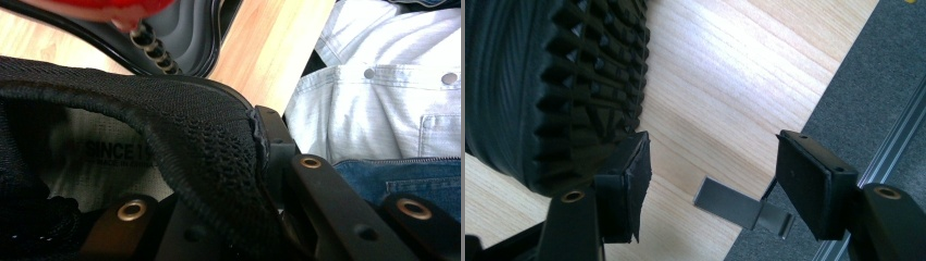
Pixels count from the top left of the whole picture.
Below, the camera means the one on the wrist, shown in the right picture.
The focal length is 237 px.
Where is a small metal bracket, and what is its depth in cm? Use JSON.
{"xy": [744, 210], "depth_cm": 16.1}
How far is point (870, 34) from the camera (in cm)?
84.0
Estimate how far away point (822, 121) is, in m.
0.816
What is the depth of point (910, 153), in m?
0.832
